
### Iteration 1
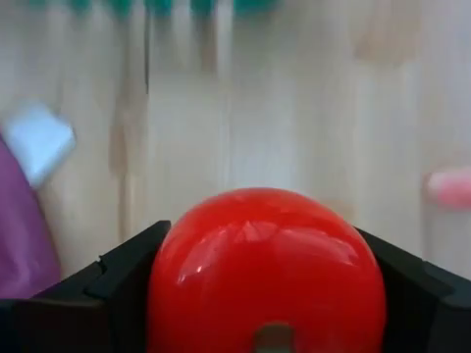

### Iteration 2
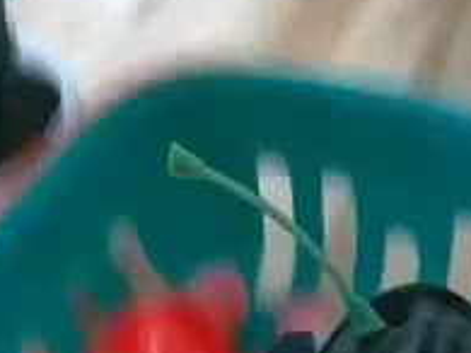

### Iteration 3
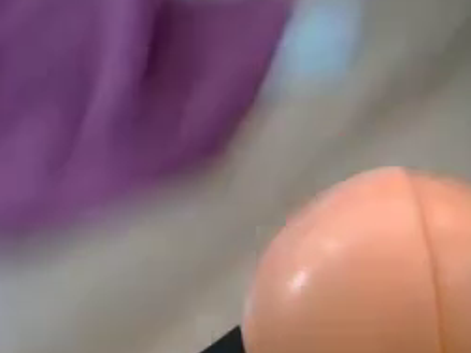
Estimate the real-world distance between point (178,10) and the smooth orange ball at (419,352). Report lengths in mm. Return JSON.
{"estimate_mm": 257}
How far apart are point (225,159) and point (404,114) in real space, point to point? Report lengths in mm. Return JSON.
{"estimate_mm": 80}
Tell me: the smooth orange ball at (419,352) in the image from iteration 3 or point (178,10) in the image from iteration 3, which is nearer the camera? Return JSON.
{"estimate": "smooth orange ball at (419,352) in the image from iteration 3"}
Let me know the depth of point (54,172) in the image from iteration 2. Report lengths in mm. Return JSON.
{"estimate_mm": 277}
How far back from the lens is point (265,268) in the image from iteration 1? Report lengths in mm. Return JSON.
{"estimate_mm": 61}
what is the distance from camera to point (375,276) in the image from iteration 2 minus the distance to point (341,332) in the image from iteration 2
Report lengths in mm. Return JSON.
{"estimate_mm": 206}
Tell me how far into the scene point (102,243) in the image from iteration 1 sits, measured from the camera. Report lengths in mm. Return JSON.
{"estimate_mm": 191}
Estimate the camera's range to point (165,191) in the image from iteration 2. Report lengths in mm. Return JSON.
{"estimate_mm": 309}
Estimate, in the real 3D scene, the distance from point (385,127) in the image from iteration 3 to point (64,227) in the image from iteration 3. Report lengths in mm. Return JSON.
{"estimate_mm": 147}
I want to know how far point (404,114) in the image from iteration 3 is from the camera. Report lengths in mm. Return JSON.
{"estimate_mm": 254}
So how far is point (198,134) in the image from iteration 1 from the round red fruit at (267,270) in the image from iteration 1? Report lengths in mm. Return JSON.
{"estimate_mm": 149}
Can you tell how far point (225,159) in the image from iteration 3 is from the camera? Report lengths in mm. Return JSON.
{"estimate_mm": 271}
